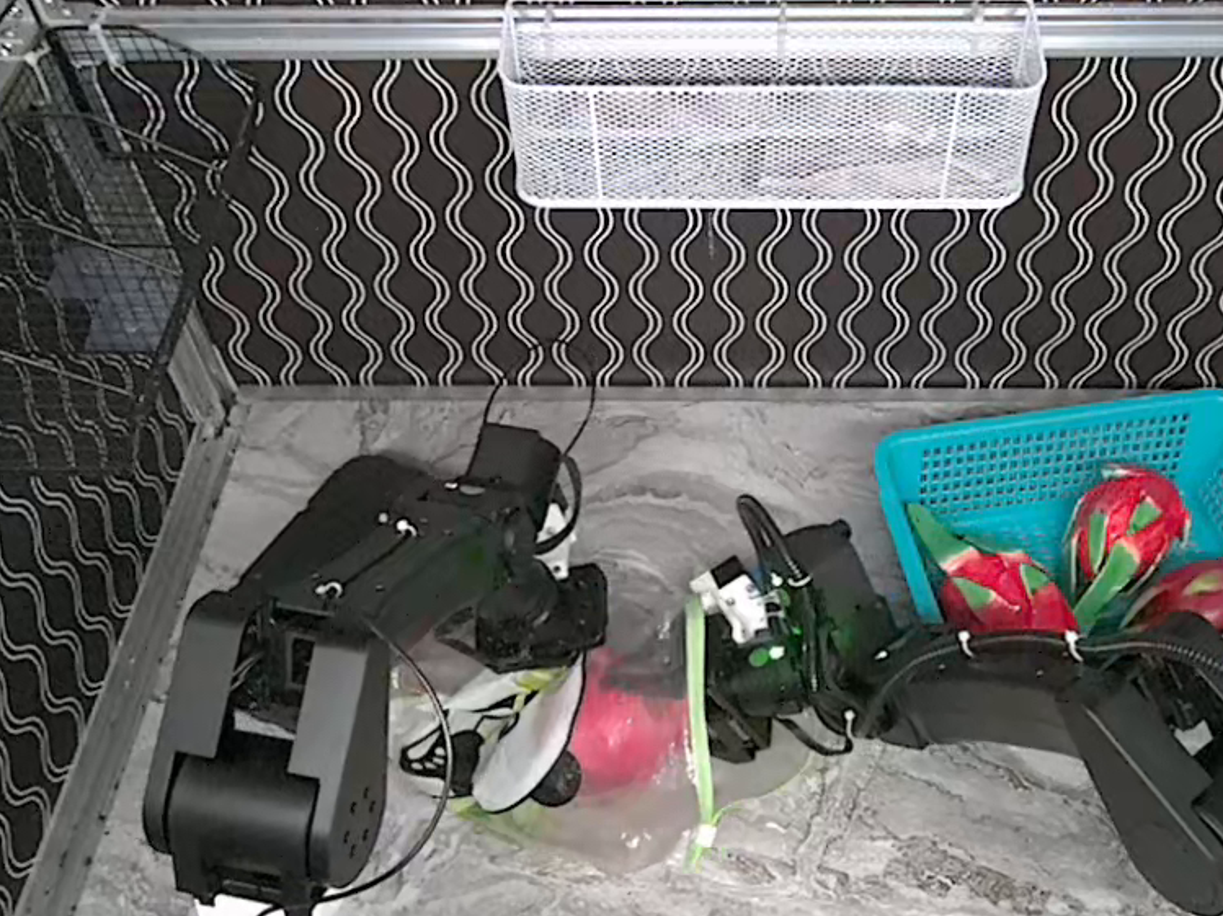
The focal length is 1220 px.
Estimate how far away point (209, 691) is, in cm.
55.6
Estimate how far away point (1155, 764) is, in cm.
58.2
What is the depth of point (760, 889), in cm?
91.6
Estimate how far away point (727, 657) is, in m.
0.904
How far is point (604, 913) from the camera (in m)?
0.901
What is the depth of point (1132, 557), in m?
1.022
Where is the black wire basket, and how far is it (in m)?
(59, 268), 0.927 m
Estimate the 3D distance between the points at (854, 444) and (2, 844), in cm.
80.5
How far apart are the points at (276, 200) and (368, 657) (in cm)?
70.4
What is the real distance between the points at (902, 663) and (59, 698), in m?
0.697
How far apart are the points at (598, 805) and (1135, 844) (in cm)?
47.1
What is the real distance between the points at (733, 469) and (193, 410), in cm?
56.5
